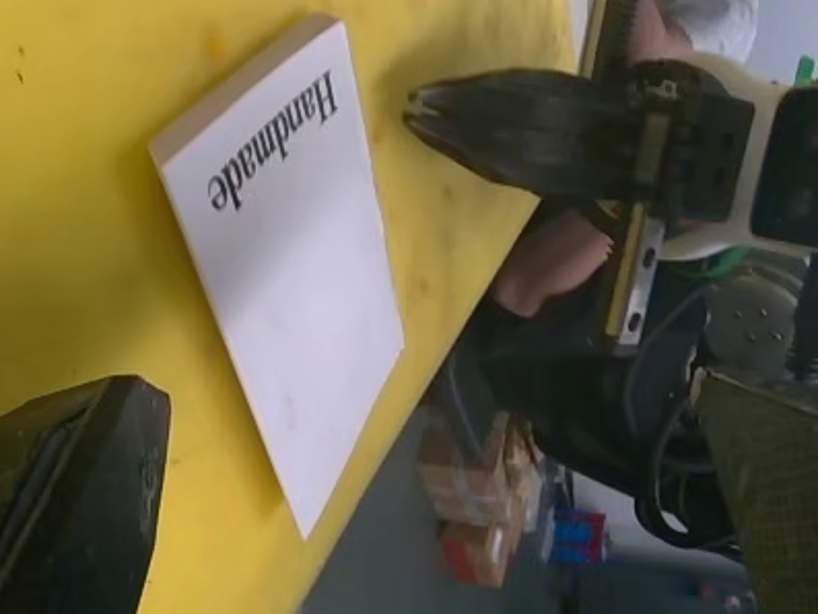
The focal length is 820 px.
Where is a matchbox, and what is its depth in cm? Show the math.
Position in the image: (283, 262)
Opposite edges: (244, 66), (327, 502)
Size in the image = √((327 − 244)² + (502 − 66)²) = 444 px
True size ≈ 9.2 cm
Distance = focal length × true size ÷ size in the image = 820 × 9.2 ÷ 444 = 17.0 cm
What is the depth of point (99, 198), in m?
0.120
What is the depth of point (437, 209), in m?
0.264
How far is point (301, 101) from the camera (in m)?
0.163
